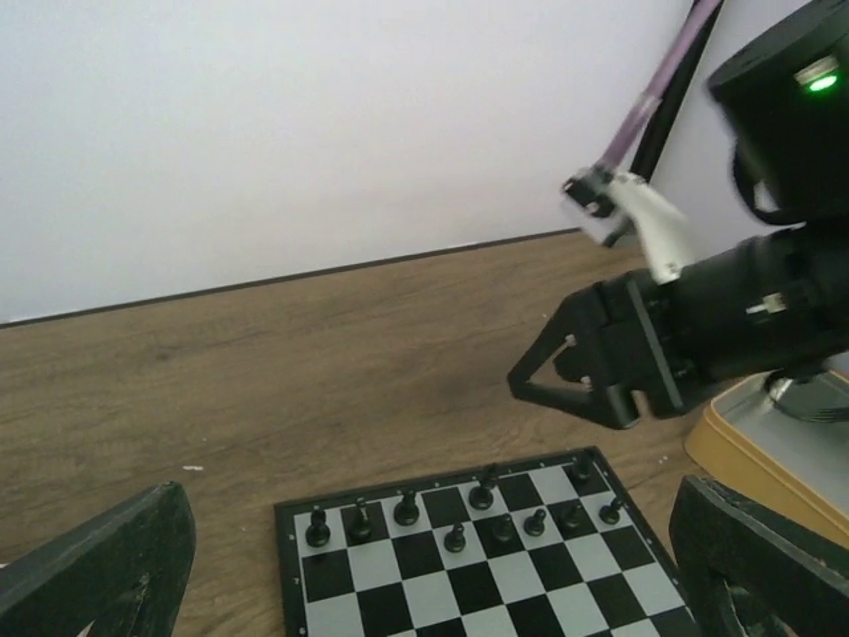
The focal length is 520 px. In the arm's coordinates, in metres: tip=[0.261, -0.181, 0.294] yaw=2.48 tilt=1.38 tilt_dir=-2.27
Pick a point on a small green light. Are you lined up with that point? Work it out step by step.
Small green light: pixel (823, 81)
Going straight down, the gripper lands: below the picture
Offset right in the picture ~ 0.110 m
Offset up in the picture ~ 0.111 m
Picture right, in the arm's axes = (cos(yaw), sin(yaw)) = (cos(2.48), sin(2.48)) = (-0.789, 0.614)
Picture up, in the arm's axes = (-sin(yaw), cos(yaw)) = (-0.614, -0.789)
Move = offset right * picture right + offset up * picture up = 0.110 * (-0.789, 0.614) + 0.111 * (-0.614, -0.789) = (-0.155, -0.020) m
Target = tip + move = (0.261, -0.181) + (-0.155, -0.020) = (0.106, -0.201) m
Distance to move = sqrt((-0.155)**2 + (-0.020)**2) = 0.156 m
Lined up (within 0.02 m)? 0.156 >= 0.02, so no
